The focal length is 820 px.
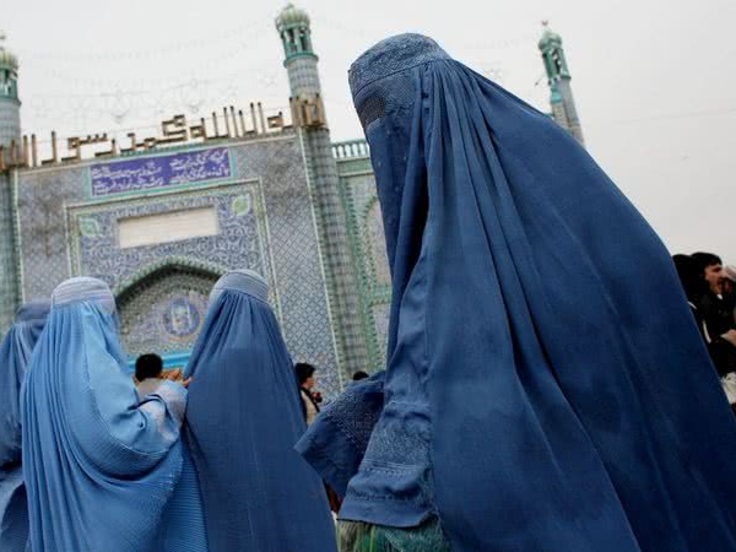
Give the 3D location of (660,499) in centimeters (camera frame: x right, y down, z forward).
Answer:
(28, 22, 79)

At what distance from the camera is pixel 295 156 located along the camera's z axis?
1056 cm

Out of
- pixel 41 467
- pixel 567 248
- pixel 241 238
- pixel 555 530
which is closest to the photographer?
pixel 555 530

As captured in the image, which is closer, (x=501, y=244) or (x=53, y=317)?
(x=501, y=244)

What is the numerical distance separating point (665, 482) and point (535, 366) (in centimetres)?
18

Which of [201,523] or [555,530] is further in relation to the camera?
[201,523]

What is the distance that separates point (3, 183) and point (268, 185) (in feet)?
10.8

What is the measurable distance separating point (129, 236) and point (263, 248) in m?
1.70

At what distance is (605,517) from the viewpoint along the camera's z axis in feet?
2.39

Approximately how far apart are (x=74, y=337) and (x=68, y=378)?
5.7 inches

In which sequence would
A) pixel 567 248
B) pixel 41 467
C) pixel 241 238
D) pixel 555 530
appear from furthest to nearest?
pixel 241 238
pixel 41 467
pixel 567 248
pixel 555 530

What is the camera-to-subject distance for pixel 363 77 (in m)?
1.02

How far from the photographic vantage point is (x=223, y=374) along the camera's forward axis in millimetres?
2110

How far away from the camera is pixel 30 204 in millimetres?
10278

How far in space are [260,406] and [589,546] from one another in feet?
4.91

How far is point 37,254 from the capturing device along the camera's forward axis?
33.2ft

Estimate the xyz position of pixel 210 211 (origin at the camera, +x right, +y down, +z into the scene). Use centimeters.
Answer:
(-200, -82, 1048)

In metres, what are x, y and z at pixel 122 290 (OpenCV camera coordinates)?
(-3.02, 0.17, 10.16)

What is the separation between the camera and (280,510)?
208 cm

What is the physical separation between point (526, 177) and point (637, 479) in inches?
13.1

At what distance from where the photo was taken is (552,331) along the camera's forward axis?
81cm

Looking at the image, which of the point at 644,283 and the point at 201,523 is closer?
the point at 644,283

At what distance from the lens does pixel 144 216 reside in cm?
1045
